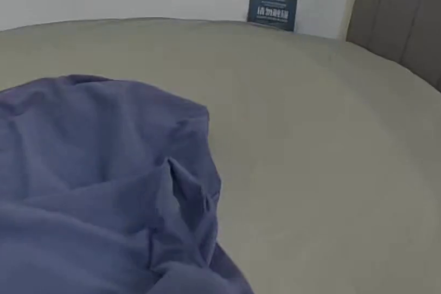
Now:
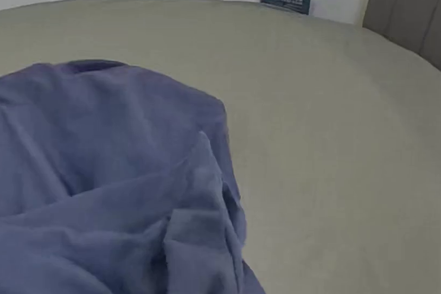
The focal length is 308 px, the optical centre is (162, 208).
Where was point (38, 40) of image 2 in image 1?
[35, 60]
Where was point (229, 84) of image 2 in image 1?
[216, 97]
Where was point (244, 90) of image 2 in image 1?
[230, 103]
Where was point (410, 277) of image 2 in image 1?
[391, 264]
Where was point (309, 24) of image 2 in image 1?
[294, 40]
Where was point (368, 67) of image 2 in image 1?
[349, 78]
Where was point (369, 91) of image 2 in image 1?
[349, 100]
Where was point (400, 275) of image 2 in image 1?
[380, 262]
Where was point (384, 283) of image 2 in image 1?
[365, 268]
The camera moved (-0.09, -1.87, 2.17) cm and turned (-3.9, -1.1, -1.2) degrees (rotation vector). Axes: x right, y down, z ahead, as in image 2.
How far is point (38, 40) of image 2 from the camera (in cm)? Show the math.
Same point in image 1: (35, 60)
Lens distortion: too large to triangulate
Estimated depth ≈ 48.0 cm
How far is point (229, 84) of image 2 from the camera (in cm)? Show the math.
Same point in image 1: (216, 97)
Lens distortion: too large to triangulate
Estimated depth ≈ 36.5 cm
